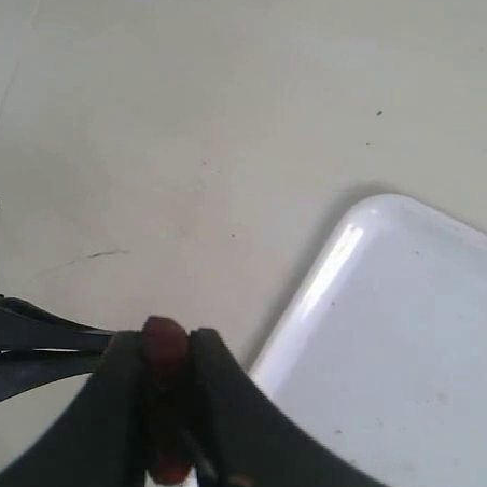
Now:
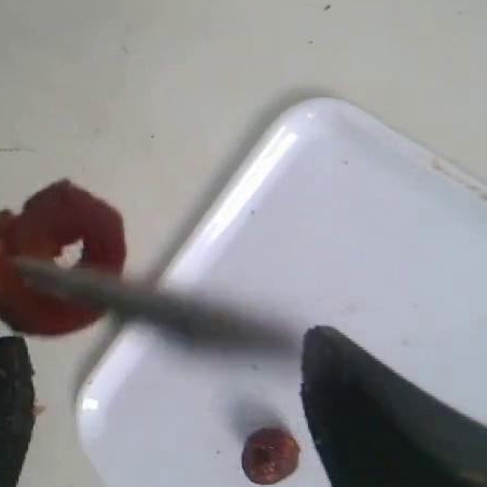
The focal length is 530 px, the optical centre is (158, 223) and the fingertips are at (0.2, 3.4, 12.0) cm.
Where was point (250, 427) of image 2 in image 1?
out of view
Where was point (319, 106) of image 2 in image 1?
[383, 202]
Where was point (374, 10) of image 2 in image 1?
[425, 111]
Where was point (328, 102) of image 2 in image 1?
[391, 198]
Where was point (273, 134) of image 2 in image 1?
[341, 229]
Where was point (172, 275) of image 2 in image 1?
[263, 365]
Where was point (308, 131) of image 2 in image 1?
[375, 226]
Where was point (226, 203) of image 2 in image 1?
[306, 296]
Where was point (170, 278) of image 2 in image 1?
[261, 368]
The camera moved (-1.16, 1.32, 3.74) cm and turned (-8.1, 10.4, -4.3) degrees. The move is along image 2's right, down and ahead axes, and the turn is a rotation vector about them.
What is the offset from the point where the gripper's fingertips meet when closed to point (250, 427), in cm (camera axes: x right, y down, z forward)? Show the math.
Match in image 1: out of view, so can't triangulate
Depth ≈ 28.7 cm
Right of the camera = (x - centre x) × depth / focal length = (250 - 158) × 28.7 / 530 = 5.0 cm
Down from the camera = (y - centre y) × depth / focal length = (427 - 223) × 28.7 / 530 = 11.0 cm
Offset = (right, down, depth) - fingertips = (5.0, 11.0, 28.7) - (0.2, 3.4, 12.0) = (4.8, 7.6, 16.7) cm
Between the fingers? no
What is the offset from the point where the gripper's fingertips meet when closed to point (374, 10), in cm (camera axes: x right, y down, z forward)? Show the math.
Match in image 1: (425, 111)
Lens distortion: small
With the camera's turn undone = (425, 111) rotated by (8.1, -10.4, 4.3) degrees = (330, 57)
Shift in y = 57 - 10 = 47 px
Pixels from centre = 57 - 223 = -166 px
Depth = (focal length × move down - pixels from centre × move ahead) / shift = (530 × 1.32 - (-166) × 3.74) / 47 = (699.6 - (-620.84)) / 47 = 1320.44 / 47 = 28.1 cm
Right of the camera ≈ 11.3 cm
Down from the camera ≈ -11.2 cm
Offset = (right, down, depth) - fingertips = (11.3, -11.2, 28.1) - (0.2, 3.4, 12.0) = (11.1, -14.6, 16.1) cm
Between the fingers? no
